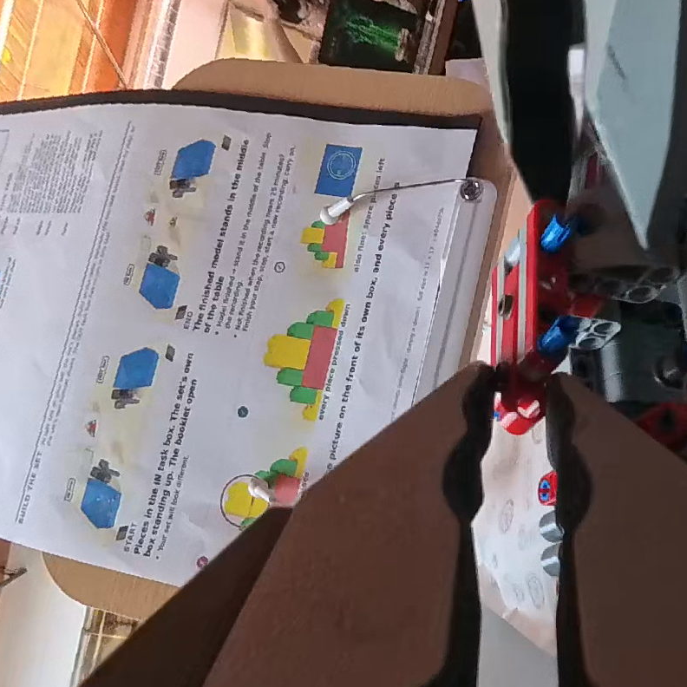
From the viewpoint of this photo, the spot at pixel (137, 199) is 49.6cm away.
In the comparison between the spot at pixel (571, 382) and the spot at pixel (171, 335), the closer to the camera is the spot at pixel (571, 382).
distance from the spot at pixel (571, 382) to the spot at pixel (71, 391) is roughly 41.1cm
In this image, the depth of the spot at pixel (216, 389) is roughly 43.4cm.
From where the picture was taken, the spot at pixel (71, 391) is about 47.9cm away.
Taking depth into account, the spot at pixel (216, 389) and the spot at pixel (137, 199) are 13.8cm apart.
